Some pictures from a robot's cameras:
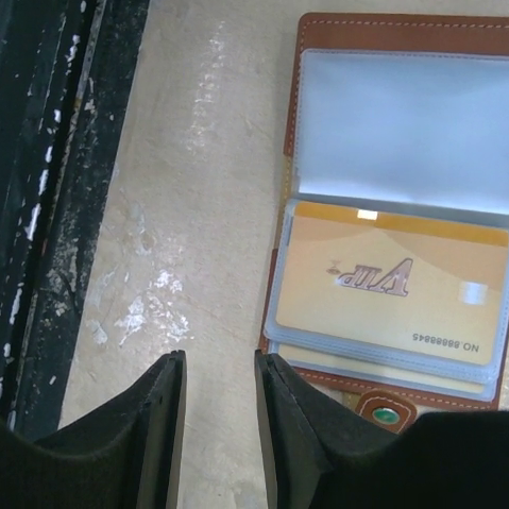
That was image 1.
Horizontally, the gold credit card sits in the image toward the right.
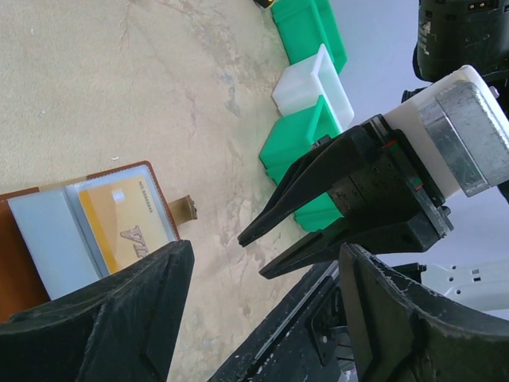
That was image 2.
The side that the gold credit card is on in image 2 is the left.
